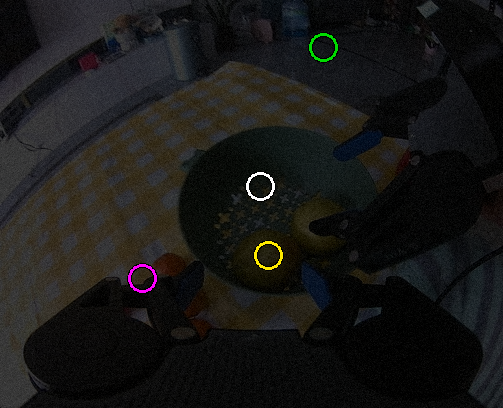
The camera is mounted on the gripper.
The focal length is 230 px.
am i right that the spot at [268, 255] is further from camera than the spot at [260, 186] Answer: No.
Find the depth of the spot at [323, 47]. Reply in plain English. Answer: The camera is 65.5 in from the spot at [323, 47].
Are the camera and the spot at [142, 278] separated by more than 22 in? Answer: No.
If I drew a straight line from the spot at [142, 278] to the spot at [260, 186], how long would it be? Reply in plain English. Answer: The distance is about 7.7 in.
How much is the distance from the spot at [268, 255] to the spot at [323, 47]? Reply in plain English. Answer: That's roughly 85.9 in.
